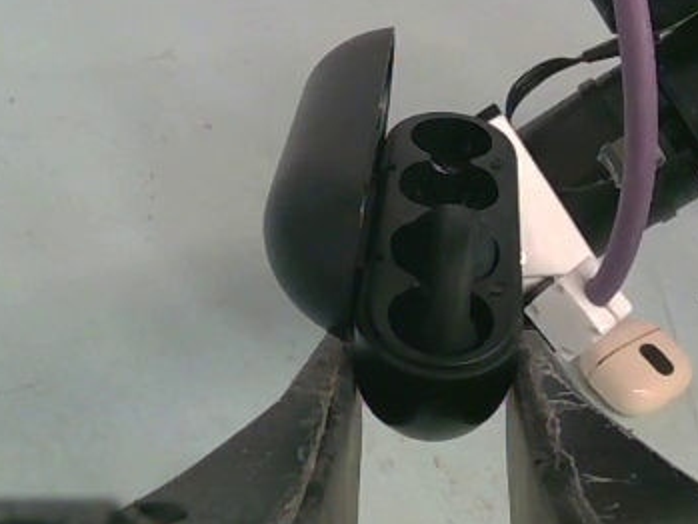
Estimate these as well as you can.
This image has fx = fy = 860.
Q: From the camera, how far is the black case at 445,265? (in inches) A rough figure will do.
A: 5 in
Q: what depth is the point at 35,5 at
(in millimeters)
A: 535 mm
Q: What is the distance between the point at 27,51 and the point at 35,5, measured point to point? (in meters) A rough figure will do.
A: 0.05 m
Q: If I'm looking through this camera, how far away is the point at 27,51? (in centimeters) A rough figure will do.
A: 50 cm
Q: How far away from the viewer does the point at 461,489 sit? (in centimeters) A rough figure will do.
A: 34 cm
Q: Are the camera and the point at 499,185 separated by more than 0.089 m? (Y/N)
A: Y
